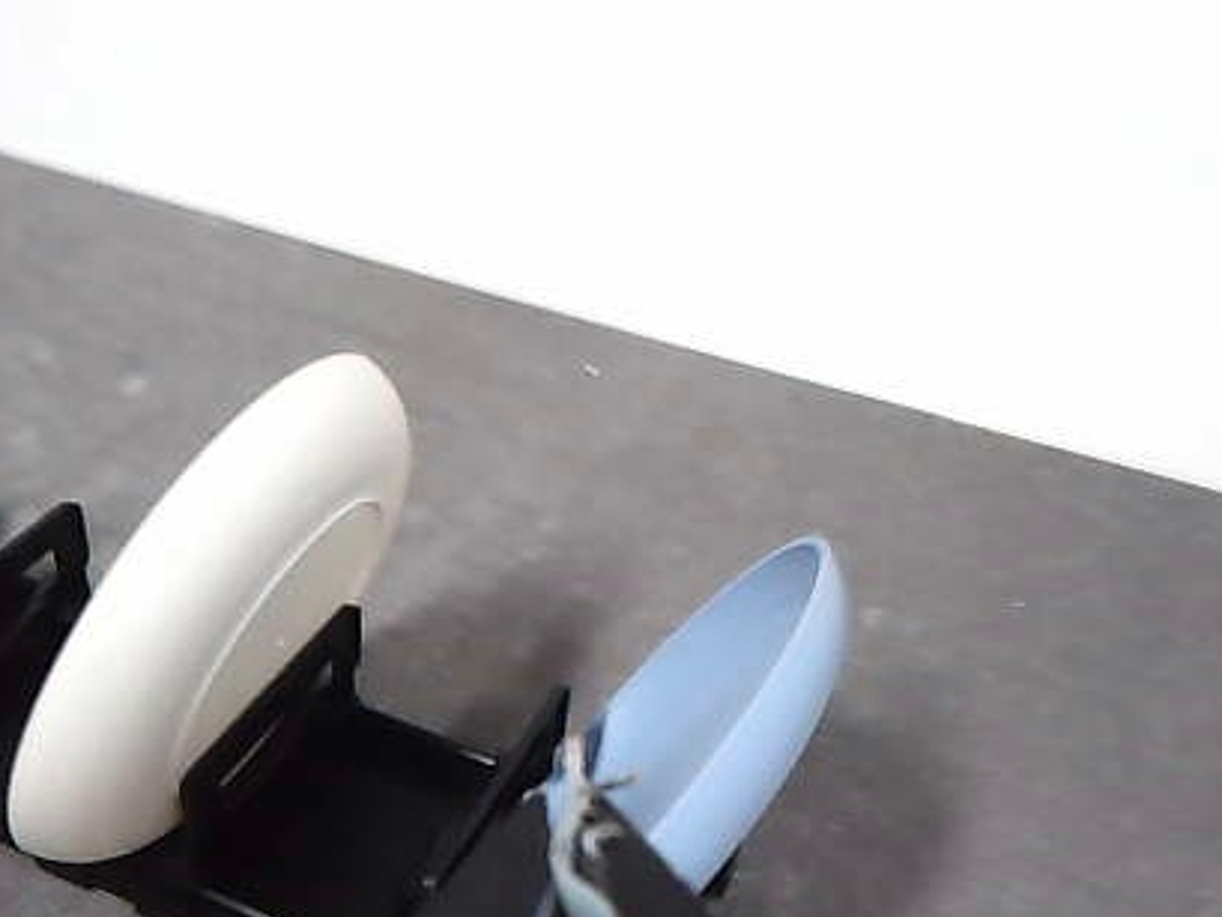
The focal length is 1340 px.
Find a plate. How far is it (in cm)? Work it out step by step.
Pixel: (270, 533)
Edges: (20, 847), (388, 384)
Apparent span = sqrt((388 - 20)^2 + (847 - 384)^2) = 591 px
Physical span ≈ 18.3 cm
Depth = focal length * physical span / apparent span = 1340 * 18.3 / 591 = 41.5 cm
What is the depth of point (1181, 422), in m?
0.739
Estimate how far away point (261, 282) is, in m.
0.856
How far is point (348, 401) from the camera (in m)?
0.422
